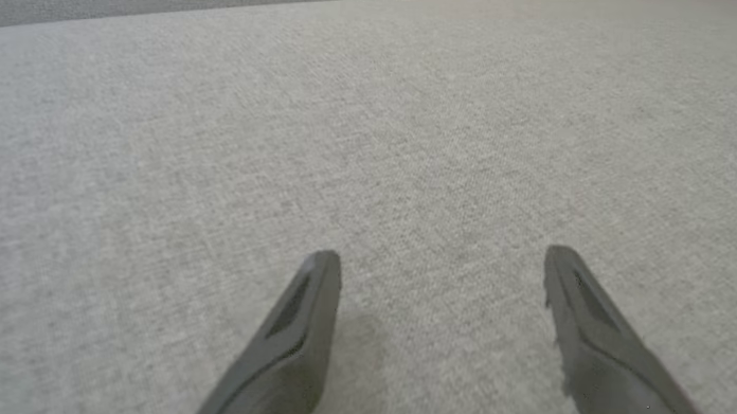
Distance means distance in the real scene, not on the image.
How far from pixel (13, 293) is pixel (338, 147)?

8.6 cm

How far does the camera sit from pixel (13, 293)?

11.3 cm

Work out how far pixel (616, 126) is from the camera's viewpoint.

18.4 cm

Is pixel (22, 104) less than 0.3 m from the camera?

yes

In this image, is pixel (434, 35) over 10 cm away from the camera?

yes

